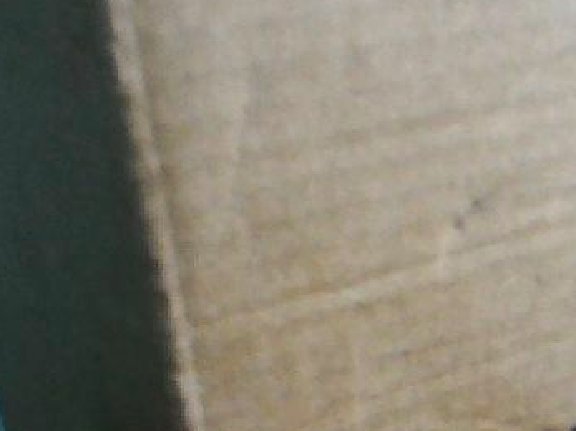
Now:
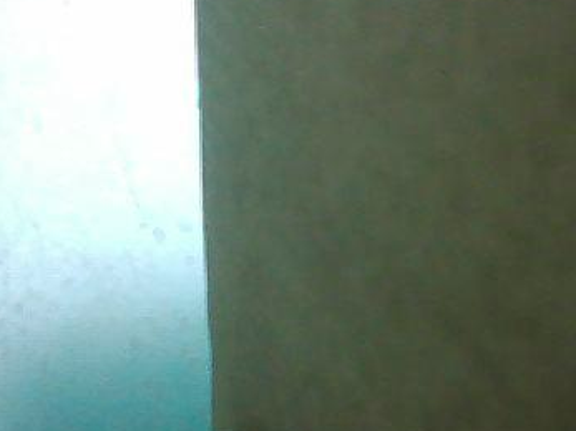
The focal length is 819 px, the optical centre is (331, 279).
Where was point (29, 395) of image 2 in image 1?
out of view
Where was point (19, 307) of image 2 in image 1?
out of view
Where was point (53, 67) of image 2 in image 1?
out of view
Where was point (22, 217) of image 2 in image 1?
out of view
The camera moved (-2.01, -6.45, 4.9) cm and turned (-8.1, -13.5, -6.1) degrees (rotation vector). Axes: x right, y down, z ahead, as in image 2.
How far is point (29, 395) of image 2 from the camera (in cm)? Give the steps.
Match in image 1: out of view, so can't triangulate
Estimated depth ≈ 29.4 cm
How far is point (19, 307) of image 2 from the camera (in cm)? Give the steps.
Match in image 1: out of view, so can't triangulate
Estimated depth ≈ 30.1 cm
